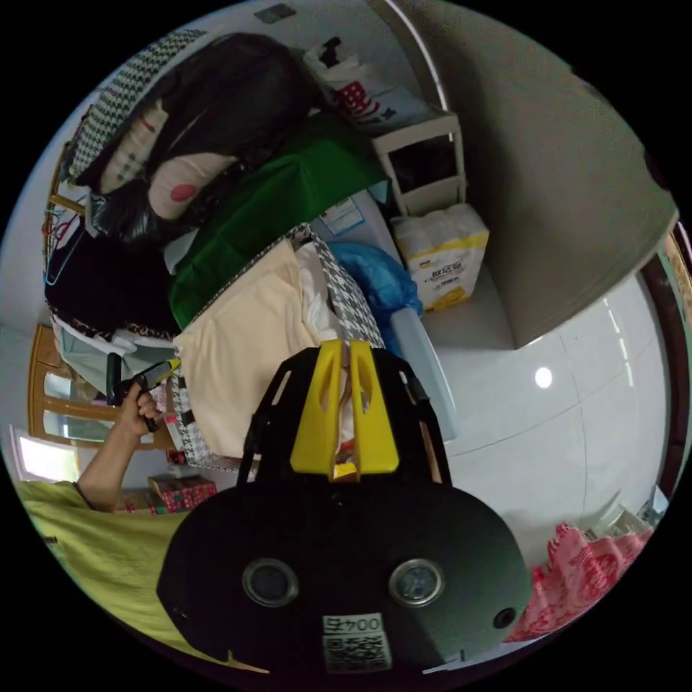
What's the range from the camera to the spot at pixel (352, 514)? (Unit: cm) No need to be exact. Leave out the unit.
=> 4
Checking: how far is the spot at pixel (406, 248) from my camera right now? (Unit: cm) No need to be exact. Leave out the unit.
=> 66
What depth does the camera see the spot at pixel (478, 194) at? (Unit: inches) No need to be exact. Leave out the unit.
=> 21
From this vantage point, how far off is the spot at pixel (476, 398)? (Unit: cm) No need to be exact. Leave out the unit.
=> 96
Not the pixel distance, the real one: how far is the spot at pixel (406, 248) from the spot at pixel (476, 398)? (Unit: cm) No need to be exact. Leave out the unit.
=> 85
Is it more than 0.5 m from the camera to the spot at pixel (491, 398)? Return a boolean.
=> True
